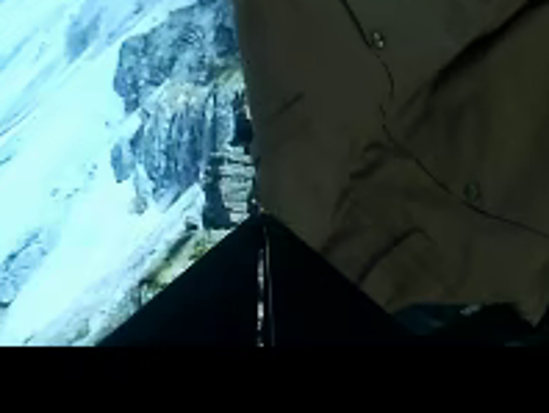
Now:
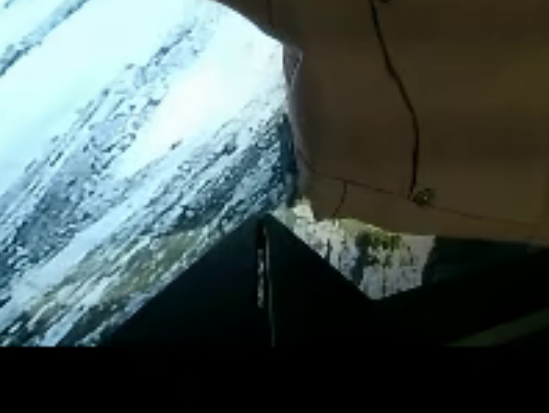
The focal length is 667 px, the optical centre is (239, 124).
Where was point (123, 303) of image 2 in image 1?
out of view
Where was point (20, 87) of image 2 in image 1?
out of view
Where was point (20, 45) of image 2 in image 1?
out of view
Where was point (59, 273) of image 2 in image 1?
out of view
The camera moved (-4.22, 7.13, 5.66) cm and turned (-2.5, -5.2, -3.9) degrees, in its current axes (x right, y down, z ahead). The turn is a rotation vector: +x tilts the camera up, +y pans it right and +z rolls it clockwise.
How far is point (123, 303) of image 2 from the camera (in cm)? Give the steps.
Match in image 1: out of view, so can't triangulate
Estimated depth ≈ 27.4 cm
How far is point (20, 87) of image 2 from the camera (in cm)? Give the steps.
Match in image 1: out of view, so can't triangulate
Estimated depth ≈ 25.1 cm
